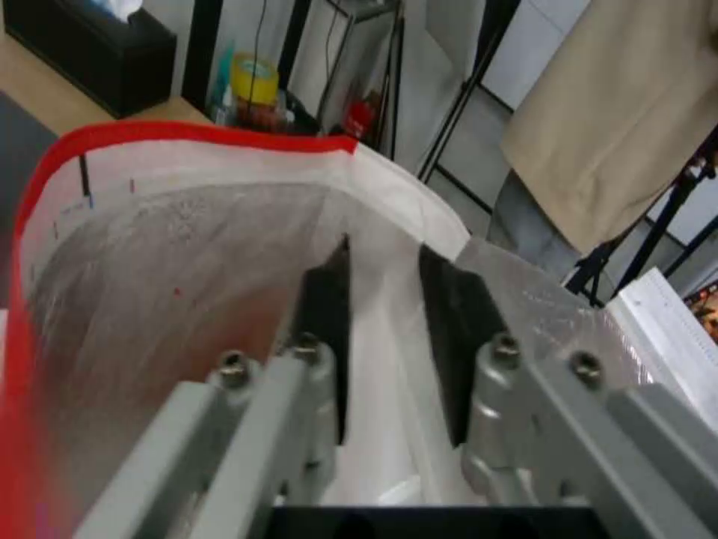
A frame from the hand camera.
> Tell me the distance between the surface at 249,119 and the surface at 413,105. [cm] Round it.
186
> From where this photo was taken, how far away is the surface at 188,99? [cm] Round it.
86
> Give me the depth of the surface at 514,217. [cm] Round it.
92
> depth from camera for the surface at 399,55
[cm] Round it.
237
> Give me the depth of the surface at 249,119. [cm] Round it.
94
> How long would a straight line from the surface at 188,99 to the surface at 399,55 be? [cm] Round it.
180
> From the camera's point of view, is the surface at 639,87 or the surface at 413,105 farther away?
surface at 413,105
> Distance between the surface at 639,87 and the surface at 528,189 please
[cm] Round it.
25
